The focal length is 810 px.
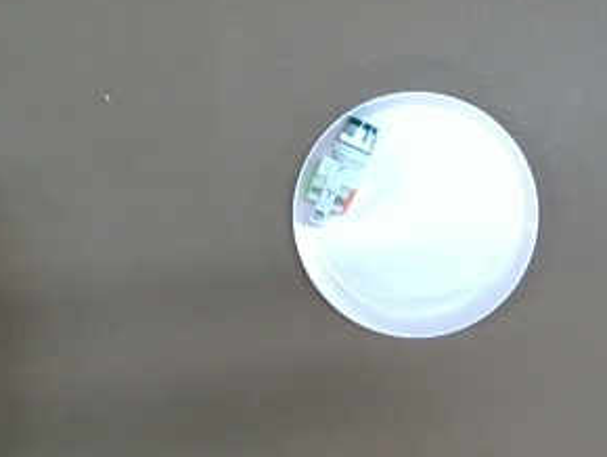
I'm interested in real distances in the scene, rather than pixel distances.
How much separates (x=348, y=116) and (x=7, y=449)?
384 mm

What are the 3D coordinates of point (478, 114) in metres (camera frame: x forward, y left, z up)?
(0.593, -0.130, 0.084)

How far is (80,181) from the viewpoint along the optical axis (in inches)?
25.80

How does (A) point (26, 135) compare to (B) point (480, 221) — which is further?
(A) point (26, 135)

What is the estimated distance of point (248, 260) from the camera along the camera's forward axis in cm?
64.1

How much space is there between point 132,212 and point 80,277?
67 mm

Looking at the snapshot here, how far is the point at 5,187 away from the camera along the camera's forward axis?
2.180ft

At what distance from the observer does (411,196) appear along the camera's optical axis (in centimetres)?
61.5

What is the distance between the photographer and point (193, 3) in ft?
2.08

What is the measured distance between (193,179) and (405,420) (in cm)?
25.0

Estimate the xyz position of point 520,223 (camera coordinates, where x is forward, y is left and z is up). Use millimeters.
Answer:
(599, -164, 4)

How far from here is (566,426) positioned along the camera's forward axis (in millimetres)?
613

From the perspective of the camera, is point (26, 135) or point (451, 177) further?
point (26, 135)

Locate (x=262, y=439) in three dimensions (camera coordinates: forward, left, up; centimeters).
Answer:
(65.0, 3.1, -16.8)

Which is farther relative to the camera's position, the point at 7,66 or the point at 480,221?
the point at 7,66

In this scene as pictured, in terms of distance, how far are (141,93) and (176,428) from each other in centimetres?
26.3

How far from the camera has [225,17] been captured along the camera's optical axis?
0.63 meters

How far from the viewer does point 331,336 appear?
2.085 feet

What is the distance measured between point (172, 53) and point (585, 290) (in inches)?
14.31

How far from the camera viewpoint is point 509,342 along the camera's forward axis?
2.018 feet

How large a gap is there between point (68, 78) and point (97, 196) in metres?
0.09
